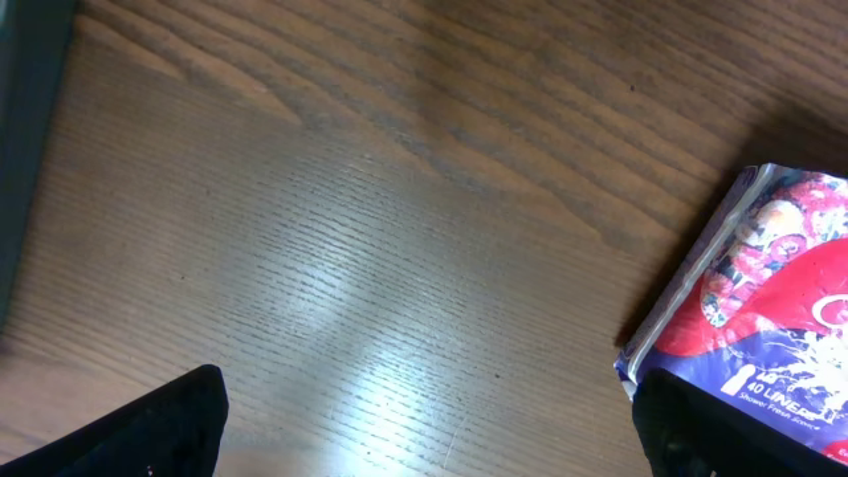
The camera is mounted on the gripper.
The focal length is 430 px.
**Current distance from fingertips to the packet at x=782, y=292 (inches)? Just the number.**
6.4

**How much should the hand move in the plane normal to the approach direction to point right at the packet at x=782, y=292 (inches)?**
5.6 right, 0.8 down

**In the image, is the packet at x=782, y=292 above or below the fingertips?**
above

